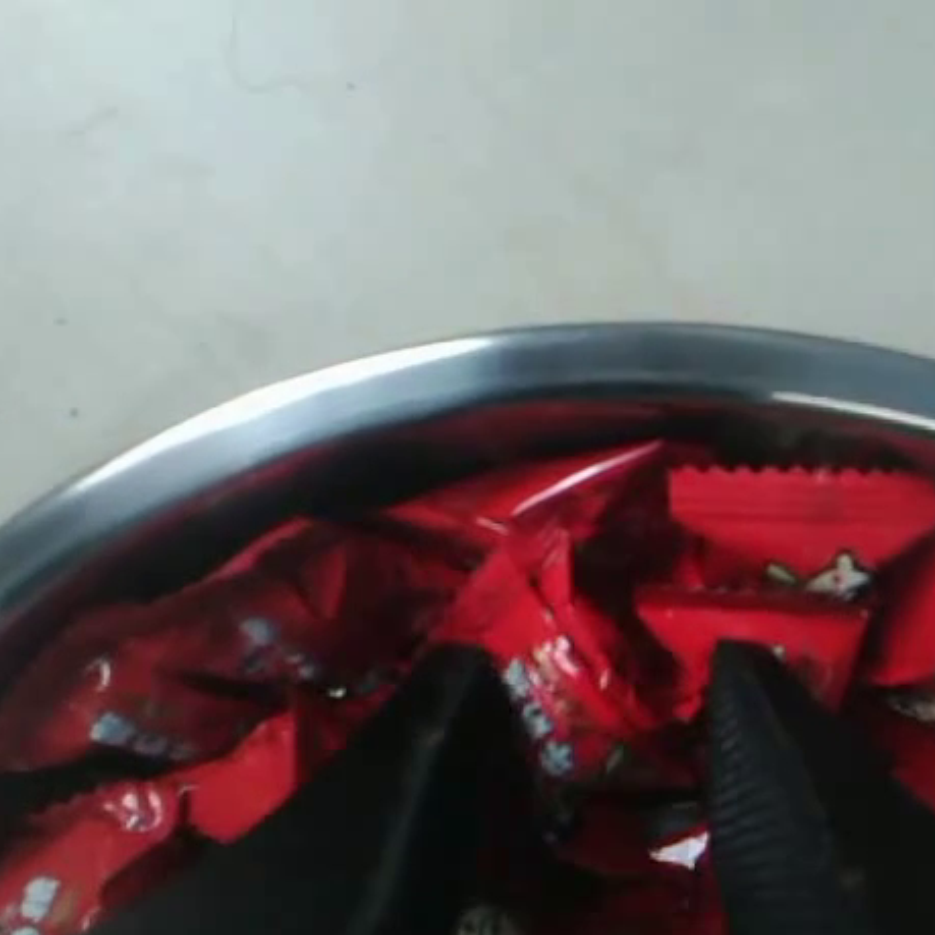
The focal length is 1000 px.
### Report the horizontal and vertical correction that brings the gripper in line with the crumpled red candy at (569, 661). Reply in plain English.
Move 0.003 m to the left and 0.012 m up to align with the crumpled red candy at (569, 661).

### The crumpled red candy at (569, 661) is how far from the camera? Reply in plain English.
Somewhere near 0.108 m.

